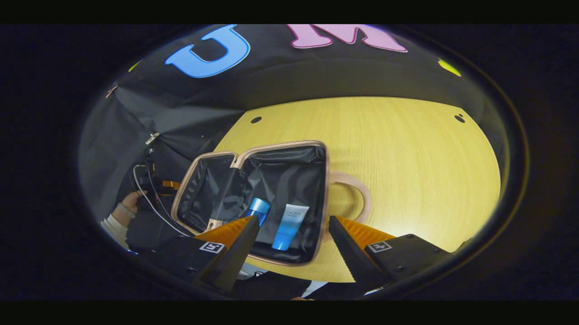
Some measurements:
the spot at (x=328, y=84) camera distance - 15.2 inches
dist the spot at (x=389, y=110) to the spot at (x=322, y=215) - 18.9 inches
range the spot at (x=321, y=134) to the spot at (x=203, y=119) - 20.2 inches
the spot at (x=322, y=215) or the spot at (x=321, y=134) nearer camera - the spot at (x=322, y=215)
